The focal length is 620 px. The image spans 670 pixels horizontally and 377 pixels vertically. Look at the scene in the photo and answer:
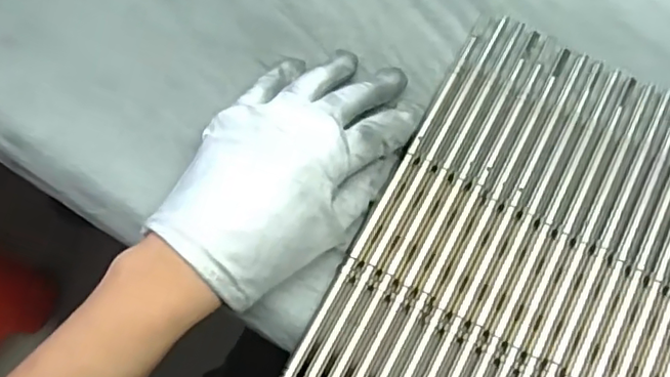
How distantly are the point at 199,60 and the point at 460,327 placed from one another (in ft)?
0.66

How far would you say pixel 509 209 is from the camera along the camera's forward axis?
12.93 inches

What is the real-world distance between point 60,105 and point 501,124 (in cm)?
24.2

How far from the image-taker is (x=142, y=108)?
0.34 m

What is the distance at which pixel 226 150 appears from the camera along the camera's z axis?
0.987 ft

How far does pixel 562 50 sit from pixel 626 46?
0.04 metres

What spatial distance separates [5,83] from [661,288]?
14.34 inches

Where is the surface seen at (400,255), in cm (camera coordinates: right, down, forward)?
(3.3, 3.4, 31.5)

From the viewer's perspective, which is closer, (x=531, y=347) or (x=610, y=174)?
(x=531, y=347)

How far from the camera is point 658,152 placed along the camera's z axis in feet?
1.14

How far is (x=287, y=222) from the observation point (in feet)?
0.93

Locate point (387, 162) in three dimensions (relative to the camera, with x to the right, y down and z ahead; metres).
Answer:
(0.028, -0.014, 0.330)

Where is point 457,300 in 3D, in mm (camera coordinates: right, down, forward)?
(60, 56, 309)

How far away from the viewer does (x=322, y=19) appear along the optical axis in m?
0.37

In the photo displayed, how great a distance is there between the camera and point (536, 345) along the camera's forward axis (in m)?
0.30

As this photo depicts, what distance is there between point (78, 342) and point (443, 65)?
0.792 ft

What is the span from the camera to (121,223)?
12.74 inches

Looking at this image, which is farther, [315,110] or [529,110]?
[529,110]

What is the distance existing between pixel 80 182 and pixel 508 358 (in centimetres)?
23.7

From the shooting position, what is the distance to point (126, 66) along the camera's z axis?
351 mm
